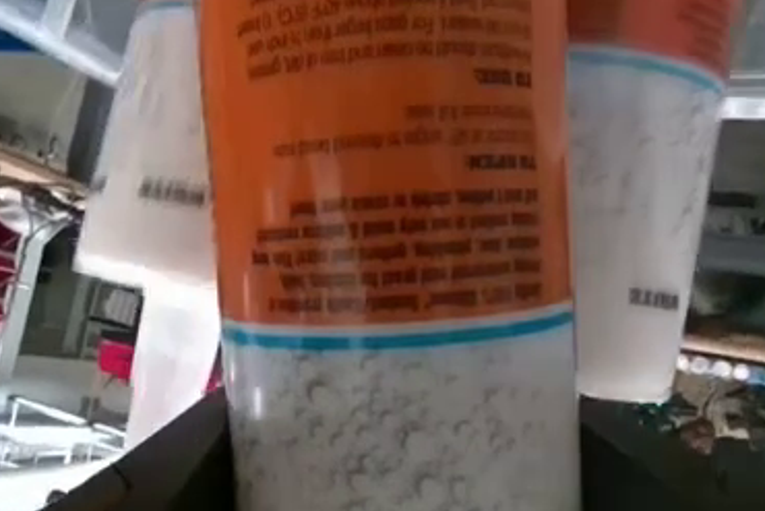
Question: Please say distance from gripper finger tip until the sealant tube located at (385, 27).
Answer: About 62 millimetres straight-line.

